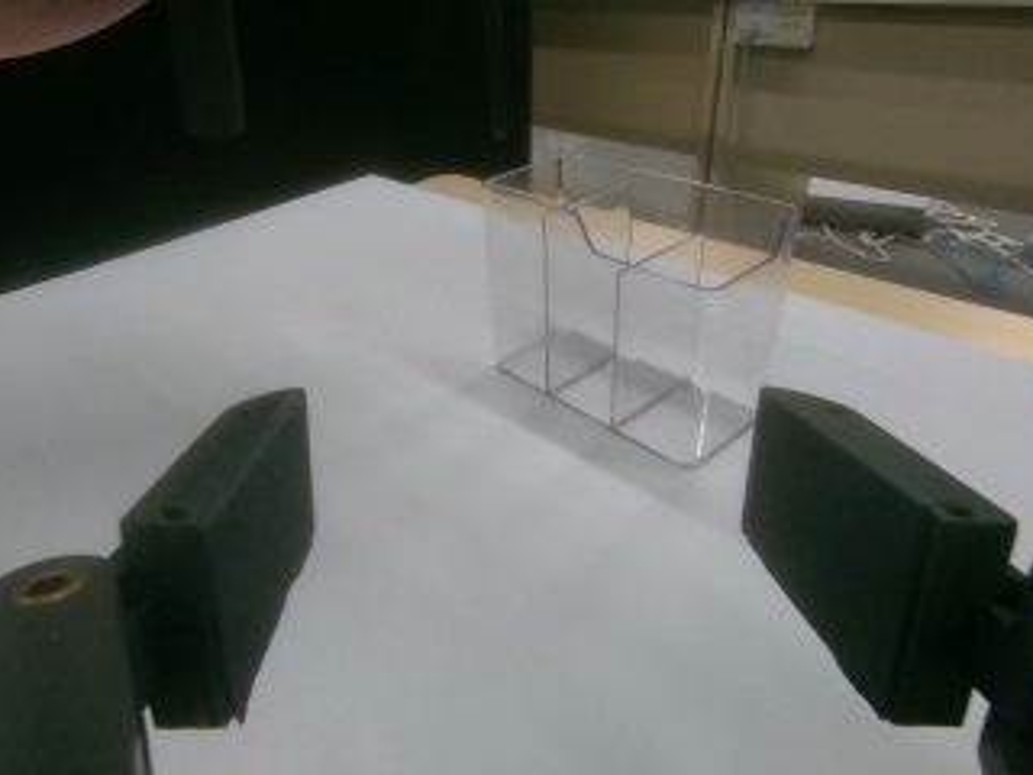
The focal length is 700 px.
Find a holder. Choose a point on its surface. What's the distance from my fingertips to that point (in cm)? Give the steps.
Where the fingertips would meet: pixel (522, 428), depth ≈ 11.2 cm
Holder: pixel (598, 272), depth ≈ 28.8 cm
Ahead = object depth − fingertip depth = 28.8 − 11.2 = 17.6 cm
Right of the fingertips ≈ 4.6 cm
Down from the fingertips ≈ -5.3 cm
Total distance = √(ahead² + right² + down²) = √(17.6² + 4.6² + (-5.3)²) = 18.9 cm
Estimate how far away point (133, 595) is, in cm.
6.8
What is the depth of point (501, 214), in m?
0.321
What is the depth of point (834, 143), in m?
1.450
